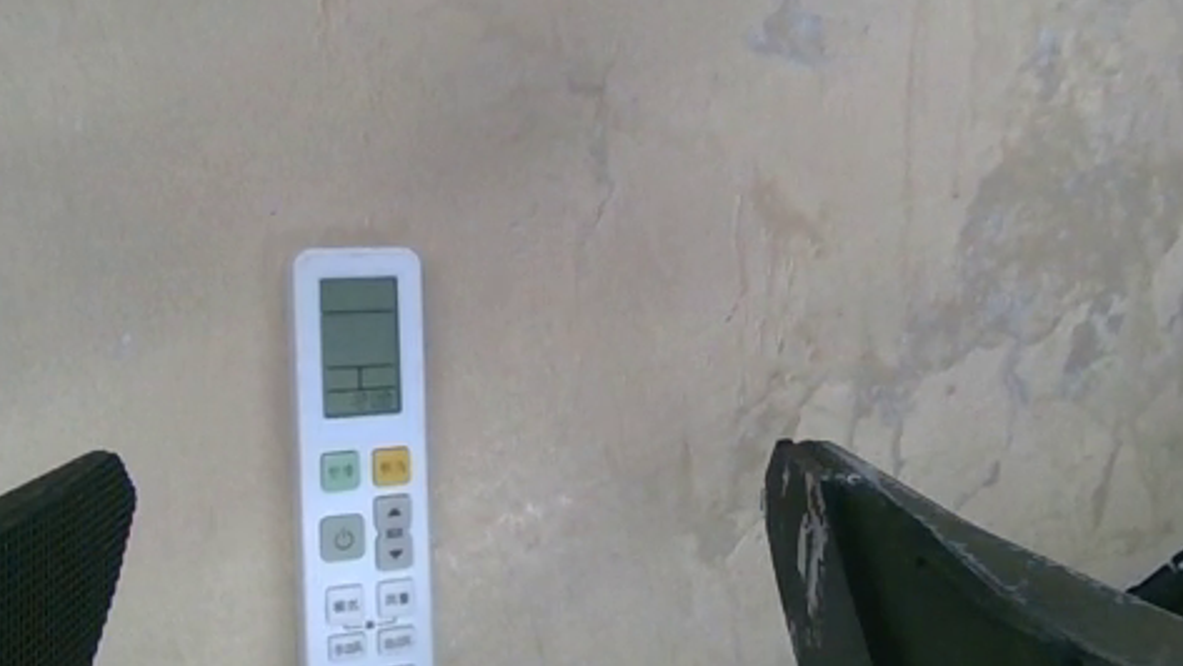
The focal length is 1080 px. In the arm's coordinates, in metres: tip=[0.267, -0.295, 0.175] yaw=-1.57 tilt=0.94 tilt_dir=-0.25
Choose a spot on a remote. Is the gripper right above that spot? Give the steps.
Remote: at (358, 286)
Spot straight below the gripper: (309, 405)
Error right in the picture ≈ 0.013 m
Error up in the picture ≈ 0.032 m
Picture right, in the arm's axes = (cos(yaw), sin(yaw)) = (cos(-1.57), sin(-1.57)) = (0.001, -1.000)
Picture up, in the arm's axes = (-sin(yaw), cos(yaw)) = (1.000, 0.001)
Move = error right × picture right + error up × picture up = 0.013 × (0.001, -1.000) + 0.032 × (1.000, 0.001) = (0.032, -0.013) m
Goal = tip + move = (0.267, -0.295) + (0.032, -0.013) = (0.299, -0.308) m
Length of the move = √(0.032² + (-0.013)²) = 0.035 m
Lined up (within 0.02 m)? 0.035 ≥ 0.02, so no
